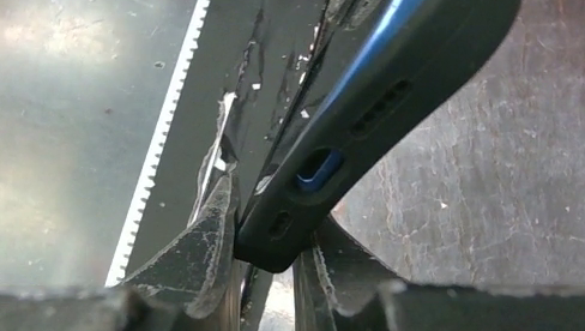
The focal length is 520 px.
Measured from the camera, the surface at column 14, row 143 is 521 mm away.
The segment joining the surface at column 14, row 143 and the surface at column 230, row 217 has a length of 493 mm.
Between the surface at column 432, row 247 and the surface at column 230, row 217, the one that lies farther from the camera is the surface at column 432, row 247.
The camera is separated from the surface at column 179, row 252 by 94 mm.
The camera sees the surface at column 194, row 55 at a depth of 500 mm.
The depth of the surface at column 218, row 316 is 67 mm.
